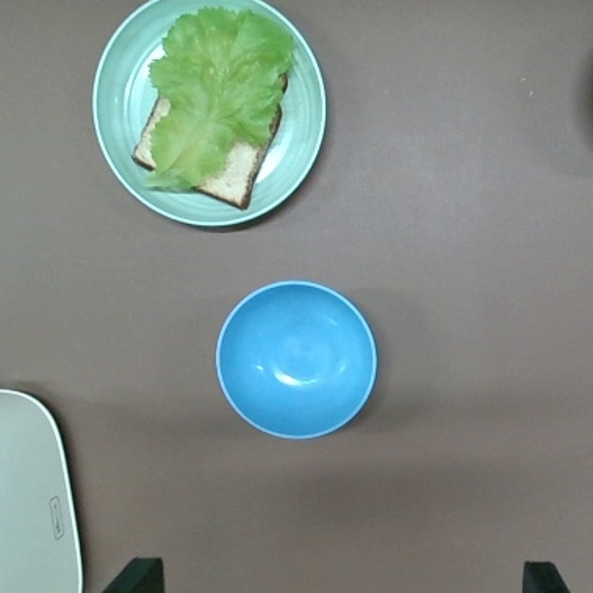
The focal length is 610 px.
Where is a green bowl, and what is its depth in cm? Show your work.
Pixel: (124, 96)
Edge pixels: (93, 106), (324, 106)
Span in the image = 324 − 93 = 231 px
Actual span ≈ 20.0 cm
Depth = focal length × actual span ÷ span in the image = 610 × 20.0 ÷ 231 = 52.8 cm
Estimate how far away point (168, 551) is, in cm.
58.7
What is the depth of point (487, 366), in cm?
56.5
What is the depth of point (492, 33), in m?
0.53
